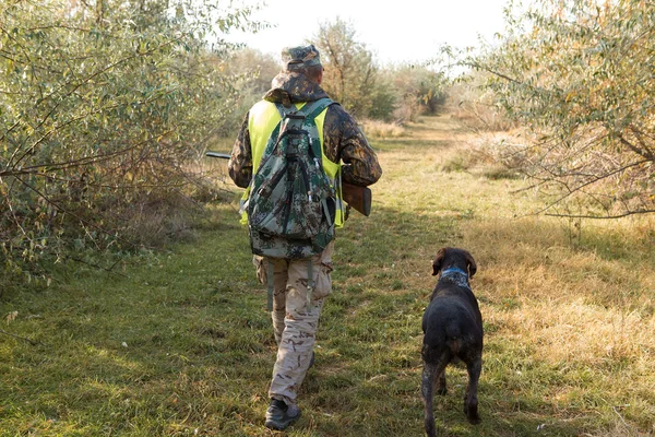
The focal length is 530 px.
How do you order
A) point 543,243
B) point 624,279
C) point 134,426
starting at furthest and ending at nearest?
point 543,243
point 624,279
point 134,426

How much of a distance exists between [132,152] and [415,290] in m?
3.82

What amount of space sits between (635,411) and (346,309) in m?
2.82

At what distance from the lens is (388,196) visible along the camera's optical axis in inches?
481

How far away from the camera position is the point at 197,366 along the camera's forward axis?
13.4ft

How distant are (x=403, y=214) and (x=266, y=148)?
23.5 feet

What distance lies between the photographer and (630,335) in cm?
431

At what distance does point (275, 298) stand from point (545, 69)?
4836 mm

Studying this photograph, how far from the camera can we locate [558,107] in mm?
6242

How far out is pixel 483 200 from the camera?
11.3 metres

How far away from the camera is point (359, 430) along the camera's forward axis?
3.32 m

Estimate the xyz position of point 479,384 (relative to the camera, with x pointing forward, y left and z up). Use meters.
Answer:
(3.90, -1.12, -1.22)

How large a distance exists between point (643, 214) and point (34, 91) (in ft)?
27.2

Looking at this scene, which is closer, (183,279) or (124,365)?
(124,365)

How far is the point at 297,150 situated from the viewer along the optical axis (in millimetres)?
3193

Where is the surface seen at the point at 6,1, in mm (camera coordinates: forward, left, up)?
(4043, 2451, 1652)

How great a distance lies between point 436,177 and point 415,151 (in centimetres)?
757

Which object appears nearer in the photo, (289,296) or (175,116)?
(289,296)

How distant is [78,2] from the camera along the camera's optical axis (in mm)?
7074

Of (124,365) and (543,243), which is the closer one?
(124,365)

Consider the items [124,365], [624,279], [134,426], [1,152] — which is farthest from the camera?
[624,279]

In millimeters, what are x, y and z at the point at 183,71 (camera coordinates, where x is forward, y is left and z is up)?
(7891, 2136, 2184)

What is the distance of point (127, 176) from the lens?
22.9ft
